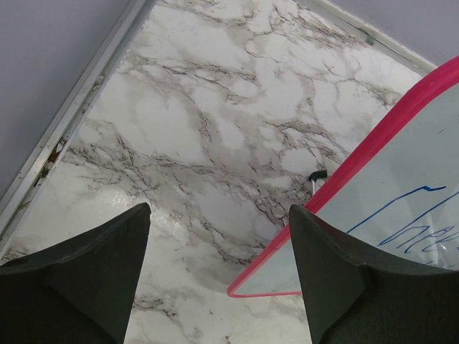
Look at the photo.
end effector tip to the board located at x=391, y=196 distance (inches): 3.5
